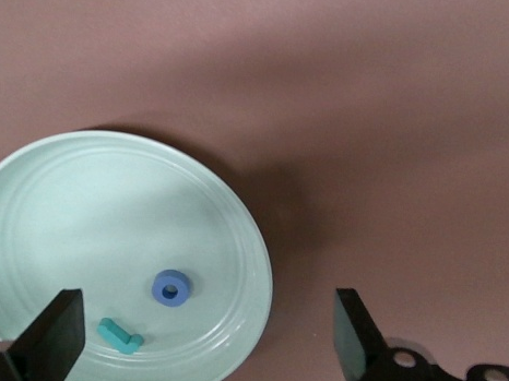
- How big is the sideways gap from the hand to the green plate near column 48, row 188, and which way, in centimetres?
= 11.0 to the left
- What's the remaining forward stroke to the green plate near column 48, row 188, in centimetres?
= 10.6
- Find how much the green plate near column 48, row 188 is above or below the end effector axis, per the wrist camera. Measure in centimetres.
= 2.1 up
